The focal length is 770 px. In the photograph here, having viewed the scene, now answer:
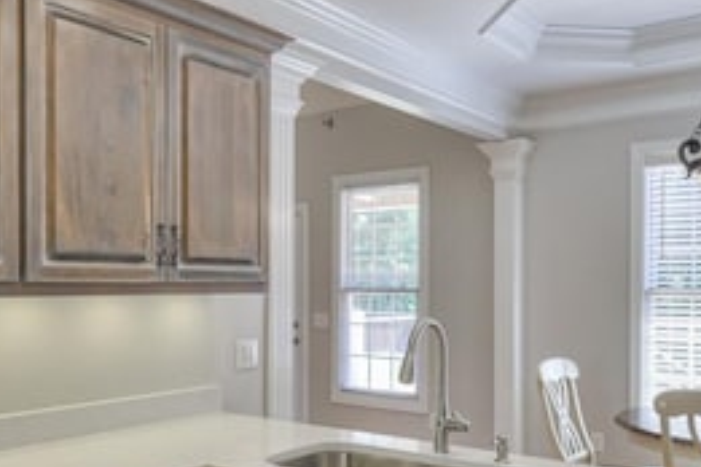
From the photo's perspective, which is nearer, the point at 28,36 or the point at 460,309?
the point at 28,36

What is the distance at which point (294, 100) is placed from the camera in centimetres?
344

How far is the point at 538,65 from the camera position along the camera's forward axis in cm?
466

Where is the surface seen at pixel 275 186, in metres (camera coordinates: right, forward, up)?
(-0.32, 3.27, 0.19)

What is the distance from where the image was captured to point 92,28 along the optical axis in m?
2.28

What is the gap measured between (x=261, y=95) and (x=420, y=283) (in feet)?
10.6

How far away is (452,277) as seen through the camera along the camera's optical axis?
18.7 feet

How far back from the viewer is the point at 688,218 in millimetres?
4846

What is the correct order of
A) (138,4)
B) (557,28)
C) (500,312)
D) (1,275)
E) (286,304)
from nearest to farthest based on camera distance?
(1,275), (138,4), (286,304), (557,28), (500,312)

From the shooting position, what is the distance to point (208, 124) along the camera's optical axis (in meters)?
2.63

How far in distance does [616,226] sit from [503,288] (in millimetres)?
833

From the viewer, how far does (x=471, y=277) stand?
221 inches

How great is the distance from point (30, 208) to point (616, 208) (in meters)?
3.96

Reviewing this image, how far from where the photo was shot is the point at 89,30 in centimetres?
227

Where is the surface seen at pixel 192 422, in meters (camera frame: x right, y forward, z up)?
(-0.59, 2.82, -0.71)

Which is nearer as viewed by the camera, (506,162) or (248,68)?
(248,68)

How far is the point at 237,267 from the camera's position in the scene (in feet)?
8.91

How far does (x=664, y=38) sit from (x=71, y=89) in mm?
3490

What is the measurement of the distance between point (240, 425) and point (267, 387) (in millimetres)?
497

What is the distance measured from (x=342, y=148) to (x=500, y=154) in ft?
4.51

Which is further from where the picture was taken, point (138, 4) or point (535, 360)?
point (535, 360)

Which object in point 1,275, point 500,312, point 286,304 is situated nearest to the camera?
point 1,275

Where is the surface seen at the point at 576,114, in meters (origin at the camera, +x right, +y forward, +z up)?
(1.47, 5.23, 0.76)
